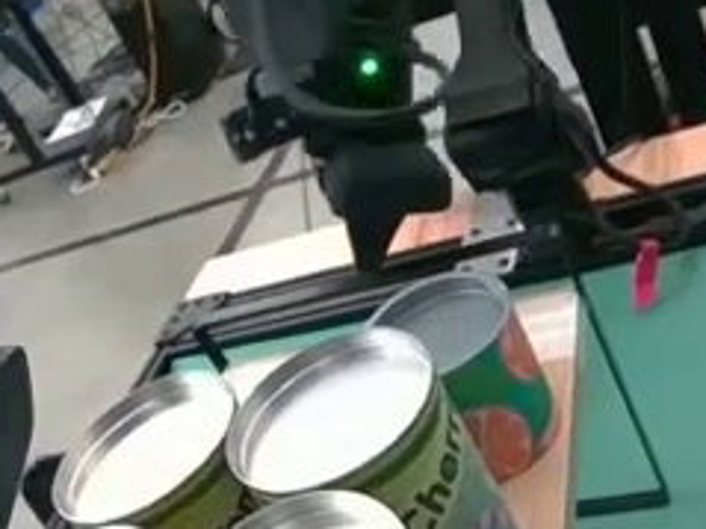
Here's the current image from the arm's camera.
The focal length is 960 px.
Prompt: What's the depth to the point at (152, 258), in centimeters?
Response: 342.6

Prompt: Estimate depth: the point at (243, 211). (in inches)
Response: 134.6

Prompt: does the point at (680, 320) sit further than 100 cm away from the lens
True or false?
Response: false

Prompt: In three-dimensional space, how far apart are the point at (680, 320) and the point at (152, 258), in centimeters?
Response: 296.1

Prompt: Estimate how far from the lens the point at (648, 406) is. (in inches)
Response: 22.4

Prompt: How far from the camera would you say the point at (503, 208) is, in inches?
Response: 31.3

